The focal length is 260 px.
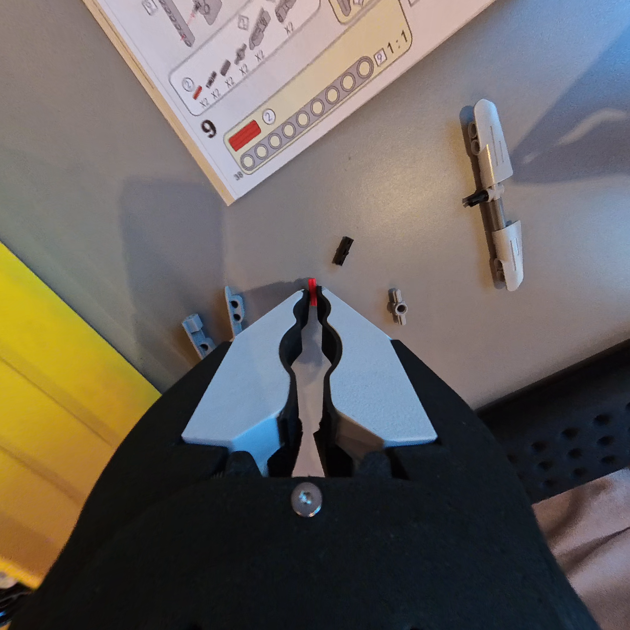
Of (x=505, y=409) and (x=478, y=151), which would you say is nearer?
(x=478, y=151)

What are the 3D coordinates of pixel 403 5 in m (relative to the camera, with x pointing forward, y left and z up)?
(0.105, -0.035, 0.123)

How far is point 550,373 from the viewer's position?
190 millimetres

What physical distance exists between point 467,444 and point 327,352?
0.187 ft

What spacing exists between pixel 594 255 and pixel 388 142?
5.69 inches

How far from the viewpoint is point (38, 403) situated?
0.108m

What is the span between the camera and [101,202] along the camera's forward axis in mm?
135

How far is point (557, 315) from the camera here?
0.174 m

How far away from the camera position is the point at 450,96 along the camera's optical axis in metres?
0.128

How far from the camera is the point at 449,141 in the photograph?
0.441 ft

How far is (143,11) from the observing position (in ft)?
0.359

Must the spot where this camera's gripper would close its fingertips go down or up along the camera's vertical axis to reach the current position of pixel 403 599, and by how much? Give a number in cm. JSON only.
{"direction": "down", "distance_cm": 5.7}

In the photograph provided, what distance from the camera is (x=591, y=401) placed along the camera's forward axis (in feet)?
0.572

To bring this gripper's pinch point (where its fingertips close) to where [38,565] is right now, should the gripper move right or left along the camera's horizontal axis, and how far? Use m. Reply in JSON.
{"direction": "left", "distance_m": 0.085}

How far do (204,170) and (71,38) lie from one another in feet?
0.226

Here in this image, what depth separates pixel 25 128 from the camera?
0.122 metres

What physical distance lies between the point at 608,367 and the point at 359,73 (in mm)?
234

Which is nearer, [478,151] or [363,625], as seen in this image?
[363,625]

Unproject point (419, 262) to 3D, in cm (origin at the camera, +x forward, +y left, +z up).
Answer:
(15.6, -6.2, 3.1)

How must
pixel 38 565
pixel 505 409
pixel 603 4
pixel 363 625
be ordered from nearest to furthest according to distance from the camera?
pixel 363 625, pixel 38 565, pixel 603 4, pixel 505 409

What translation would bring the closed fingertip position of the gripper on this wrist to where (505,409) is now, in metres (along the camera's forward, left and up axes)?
(0.035, -0.135, -0.082)

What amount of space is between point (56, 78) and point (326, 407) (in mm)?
180

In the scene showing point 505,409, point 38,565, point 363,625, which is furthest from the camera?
point 505,409

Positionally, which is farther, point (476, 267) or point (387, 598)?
point (476, 267)

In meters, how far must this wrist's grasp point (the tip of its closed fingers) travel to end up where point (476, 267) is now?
0.099

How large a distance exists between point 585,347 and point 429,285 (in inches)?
4.98

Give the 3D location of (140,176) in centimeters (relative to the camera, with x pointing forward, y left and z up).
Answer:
(13.2, 8.7, 6.9)
